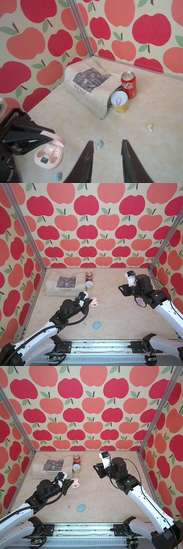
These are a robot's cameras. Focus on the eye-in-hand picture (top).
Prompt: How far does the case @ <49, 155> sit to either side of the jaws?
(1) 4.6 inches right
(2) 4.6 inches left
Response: (2)

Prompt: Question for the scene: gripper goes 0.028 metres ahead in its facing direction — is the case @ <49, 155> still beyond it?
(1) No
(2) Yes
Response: (2)

